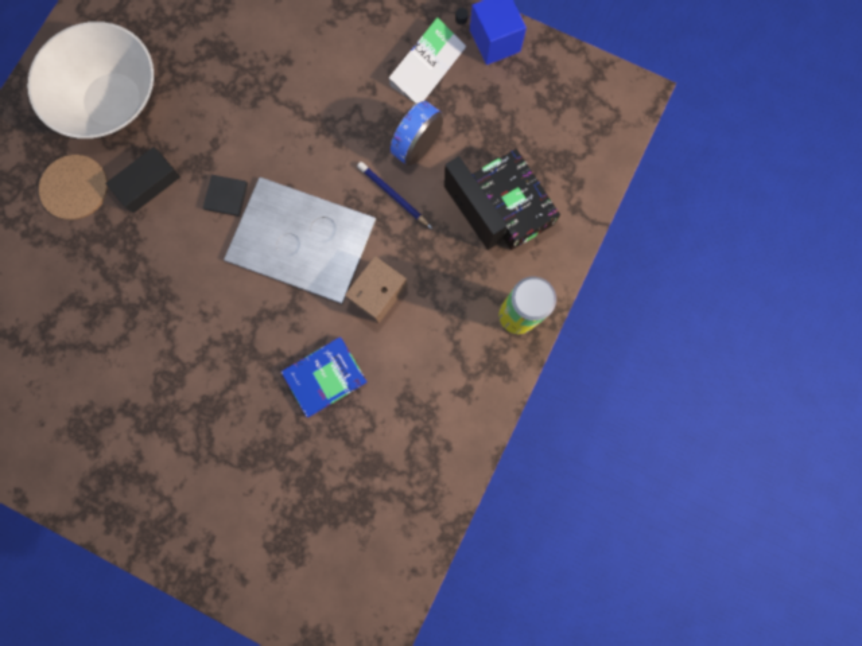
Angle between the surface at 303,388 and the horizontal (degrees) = 0°
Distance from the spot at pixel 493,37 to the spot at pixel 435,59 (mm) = 95 mm
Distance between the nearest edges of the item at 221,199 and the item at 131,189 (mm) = 47 mm
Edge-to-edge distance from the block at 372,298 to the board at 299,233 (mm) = 8 mm
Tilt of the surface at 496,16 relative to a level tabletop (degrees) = 0°
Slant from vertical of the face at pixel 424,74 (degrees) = 68°
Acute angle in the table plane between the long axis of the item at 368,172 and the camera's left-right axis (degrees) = 43°
